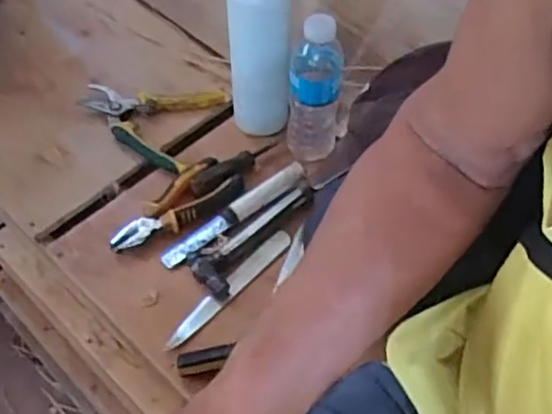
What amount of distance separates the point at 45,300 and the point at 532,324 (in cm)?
55.1

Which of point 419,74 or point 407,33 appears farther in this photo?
point 407,33

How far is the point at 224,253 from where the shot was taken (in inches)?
26.05

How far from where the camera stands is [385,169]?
399 mm

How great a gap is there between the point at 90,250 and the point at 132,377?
140 mm

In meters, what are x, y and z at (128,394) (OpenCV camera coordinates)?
(-0.153, 0.195, 0.669)

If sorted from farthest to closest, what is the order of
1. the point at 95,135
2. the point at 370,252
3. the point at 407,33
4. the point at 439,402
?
the point at 95,135
the point at 407,33
the point at 439,402
the point at 370,252

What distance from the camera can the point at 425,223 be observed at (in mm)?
385

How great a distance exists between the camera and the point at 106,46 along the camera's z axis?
86.8 centimetres

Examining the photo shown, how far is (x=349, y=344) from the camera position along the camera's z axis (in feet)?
1.202

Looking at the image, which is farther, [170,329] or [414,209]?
[170,329]

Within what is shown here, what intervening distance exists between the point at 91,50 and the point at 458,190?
2.044 ft

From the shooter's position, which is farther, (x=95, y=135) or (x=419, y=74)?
(x=95, y=135)

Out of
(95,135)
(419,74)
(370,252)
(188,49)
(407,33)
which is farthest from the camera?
(188,49)

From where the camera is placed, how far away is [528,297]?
0.348 metres

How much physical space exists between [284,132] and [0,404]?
1.769 ft

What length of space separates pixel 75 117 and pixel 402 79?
1.327 ft

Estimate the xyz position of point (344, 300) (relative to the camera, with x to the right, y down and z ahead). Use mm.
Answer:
(38, 52, 364)

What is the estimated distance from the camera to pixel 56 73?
836 millimetres

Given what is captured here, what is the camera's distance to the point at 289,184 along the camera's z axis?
2.336 feet

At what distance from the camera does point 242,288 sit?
0.656 meters

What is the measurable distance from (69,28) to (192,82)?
0.208m

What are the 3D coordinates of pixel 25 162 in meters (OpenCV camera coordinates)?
(-0.297, -0.052, 0.760)
